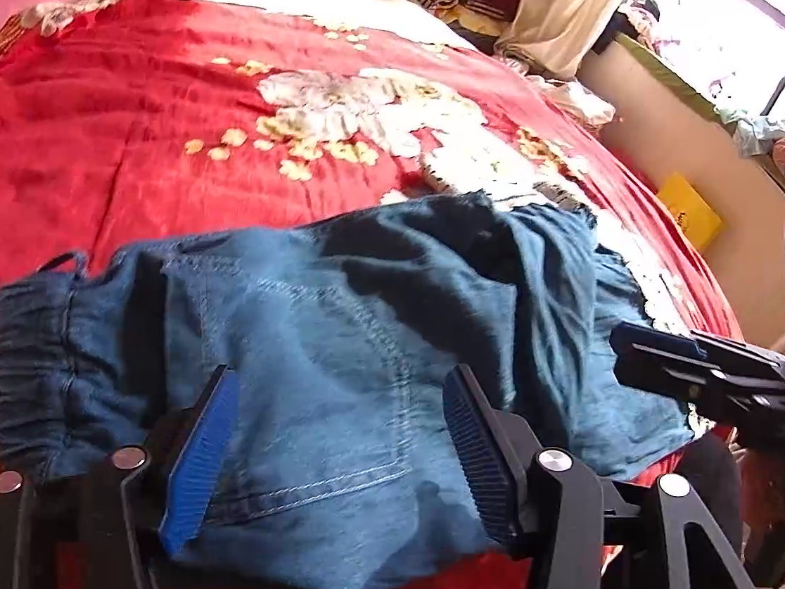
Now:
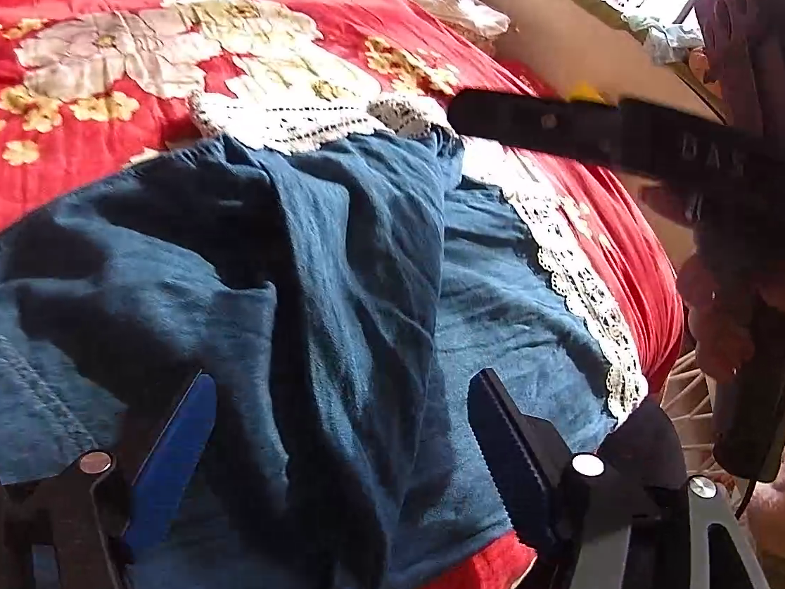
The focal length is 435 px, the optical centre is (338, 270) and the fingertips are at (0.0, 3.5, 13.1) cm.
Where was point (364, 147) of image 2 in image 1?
[543, 213]
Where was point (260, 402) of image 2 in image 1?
[507, 353]
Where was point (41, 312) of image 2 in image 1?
[370, 278]
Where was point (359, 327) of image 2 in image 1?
[552, 322]
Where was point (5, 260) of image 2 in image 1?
[324, 242]
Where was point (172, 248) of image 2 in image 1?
[454, 253]
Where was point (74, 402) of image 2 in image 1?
[394, 337]
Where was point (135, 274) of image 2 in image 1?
[445, 262]
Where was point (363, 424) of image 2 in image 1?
[557, 380]
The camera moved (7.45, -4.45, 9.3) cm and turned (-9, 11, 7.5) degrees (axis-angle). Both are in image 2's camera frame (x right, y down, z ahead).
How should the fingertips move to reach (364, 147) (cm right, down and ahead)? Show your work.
In image 1: (543, 213)
Lens distortion: too large to triangulate
Depth ≈ 23.3 cm
Right of the camera ≈ 1.4 cm
Down from the camera ≈ -6.8 cm
Offset = (right, down, depth) - fingertips = (1.4, -6.8, 23.3) - (0.0, 3.5, 13.1) = (1.4, -10.3, 10.2) cm
Between the fingers? no
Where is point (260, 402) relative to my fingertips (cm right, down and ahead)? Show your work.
In image 1: (507, 353)
Lens distortion: too large to triangulate
Depth ≈ 13.3 cm
Right of the camera ≈ -2.5 cm
Down from the camera ≈ 4.2 cm
Offset = (right, down, depth) - fingertips = (-2.5, 4.2, 13.3) - (0.0, 3.5, 13.1) = (-2.5, 0.7, 0.2) cm
Between the fingers? maybe
